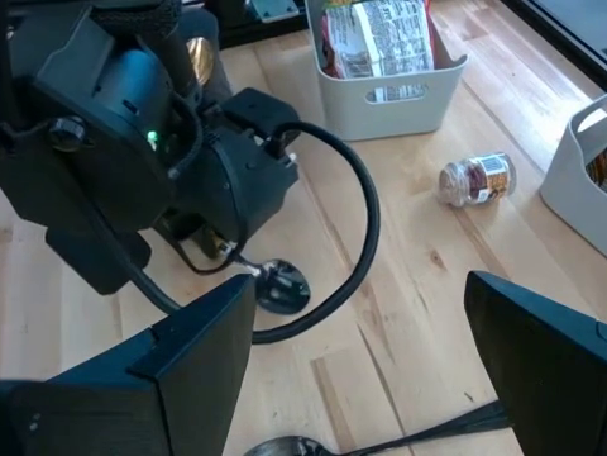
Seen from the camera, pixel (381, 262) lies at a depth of 34.4 cm.
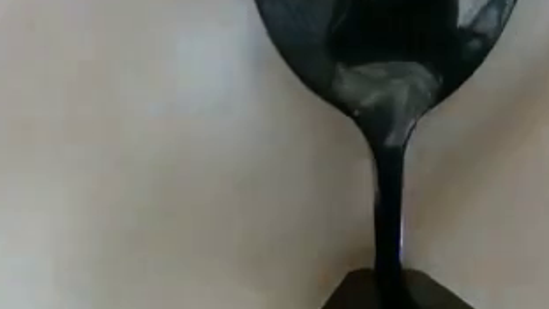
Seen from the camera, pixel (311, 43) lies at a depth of 9.5 cm.
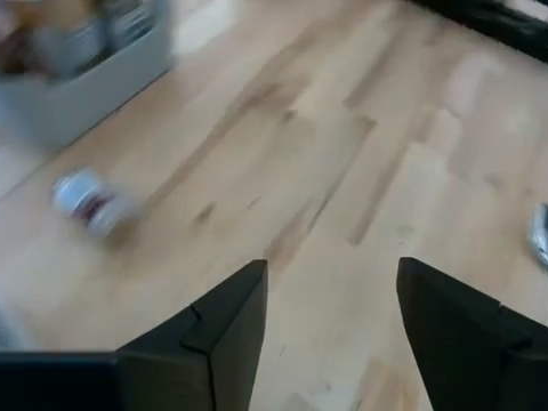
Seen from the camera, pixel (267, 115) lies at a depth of 39.1 cm.
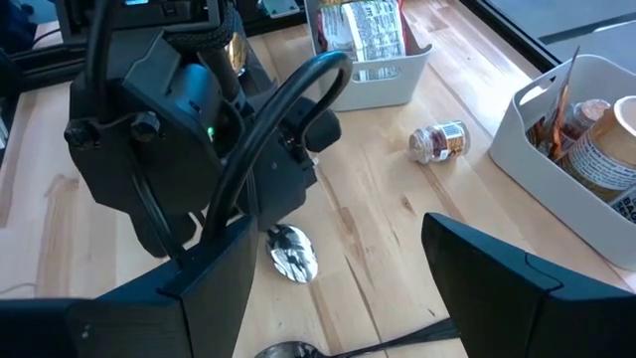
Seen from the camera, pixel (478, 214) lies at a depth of 33.8 cm.
